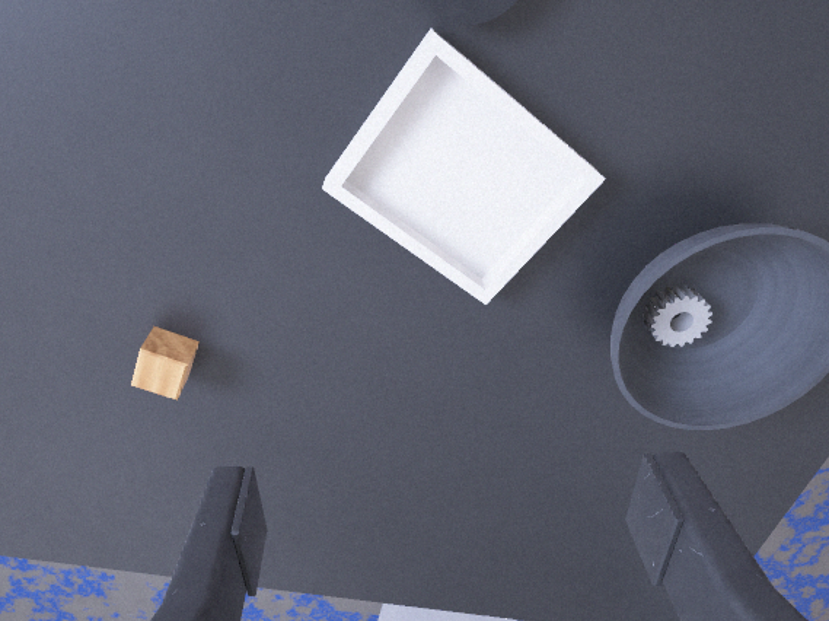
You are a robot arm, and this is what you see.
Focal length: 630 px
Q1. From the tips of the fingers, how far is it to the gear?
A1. around 9.9 inches

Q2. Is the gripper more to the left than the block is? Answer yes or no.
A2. no

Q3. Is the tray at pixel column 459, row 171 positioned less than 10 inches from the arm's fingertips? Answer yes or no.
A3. yes

